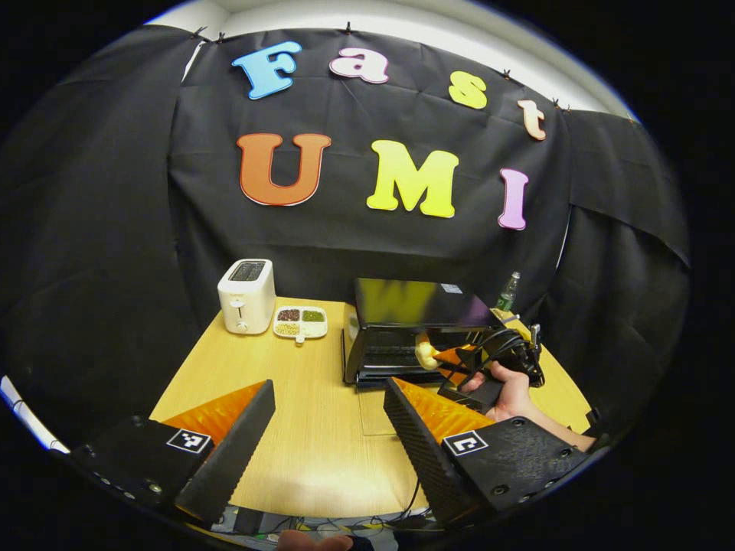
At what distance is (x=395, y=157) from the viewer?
700mm

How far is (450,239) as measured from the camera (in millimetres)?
836

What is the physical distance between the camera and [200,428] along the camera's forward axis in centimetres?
6.4

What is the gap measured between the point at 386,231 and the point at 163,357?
3.026 feet

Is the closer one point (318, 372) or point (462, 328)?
point (462, 328)

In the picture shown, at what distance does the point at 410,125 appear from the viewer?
2.163 feet

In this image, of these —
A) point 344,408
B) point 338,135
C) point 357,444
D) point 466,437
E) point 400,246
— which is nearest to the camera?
point 466,437

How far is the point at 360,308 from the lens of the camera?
0.433 metres

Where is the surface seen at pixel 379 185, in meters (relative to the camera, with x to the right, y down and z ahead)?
(0.044, -0.322, 0.728)

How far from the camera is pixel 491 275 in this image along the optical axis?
0.926m

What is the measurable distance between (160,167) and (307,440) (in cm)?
87.5

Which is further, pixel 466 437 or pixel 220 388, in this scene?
pixel 220 388

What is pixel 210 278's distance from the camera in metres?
0.719

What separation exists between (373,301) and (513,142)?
92.9cm

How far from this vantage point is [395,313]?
1.397ft

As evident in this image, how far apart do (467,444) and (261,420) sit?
102 mm

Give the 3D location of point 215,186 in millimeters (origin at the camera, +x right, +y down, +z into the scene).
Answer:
(-459, -322, 604)

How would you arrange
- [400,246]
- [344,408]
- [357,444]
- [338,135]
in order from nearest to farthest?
[357,444]
[344,408]
[338,135]
[400,246]

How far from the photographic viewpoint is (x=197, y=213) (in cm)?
61.8

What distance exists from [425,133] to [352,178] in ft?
1.053

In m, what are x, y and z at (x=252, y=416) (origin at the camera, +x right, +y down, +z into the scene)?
(-0.053, 0.078, 0.089)

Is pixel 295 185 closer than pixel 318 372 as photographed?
No

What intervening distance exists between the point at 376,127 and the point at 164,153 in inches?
26.52
